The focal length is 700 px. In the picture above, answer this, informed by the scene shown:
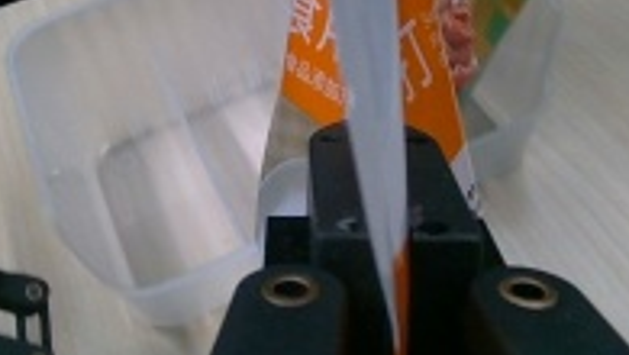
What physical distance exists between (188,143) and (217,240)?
2.64 inches

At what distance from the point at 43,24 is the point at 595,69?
305mm

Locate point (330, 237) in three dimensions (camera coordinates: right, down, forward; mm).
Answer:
(2, 6, 78)

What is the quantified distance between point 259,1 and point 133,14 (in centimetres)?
7.0

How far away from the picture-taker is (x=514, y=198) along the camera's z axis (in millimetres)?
362

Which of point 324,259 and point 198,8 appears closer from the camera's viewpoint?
point 324,259

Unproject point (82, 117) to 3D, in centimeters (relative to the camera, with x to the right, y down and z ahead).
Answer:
(-12.6, -3.3, 37.5)

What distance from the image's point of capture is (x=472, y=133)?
388 mm

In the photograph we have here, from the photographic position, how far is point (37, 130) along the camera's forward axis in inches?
11.95

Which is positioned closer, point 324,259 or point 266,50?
point 324,259

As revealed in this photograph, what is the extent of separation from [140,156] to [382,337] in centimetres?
33.4

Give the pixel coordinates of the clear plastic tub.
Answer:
(146,140)

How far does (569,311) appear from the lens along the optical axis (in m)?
0.069

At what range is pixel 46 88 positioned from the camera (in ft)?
1.123

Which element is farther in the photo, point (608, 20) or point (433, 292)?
point (608, 20)

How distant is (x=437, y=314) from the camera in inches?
3.09

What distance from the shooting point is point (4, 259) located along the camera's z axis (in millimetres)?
363

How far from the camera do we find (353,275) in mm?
79
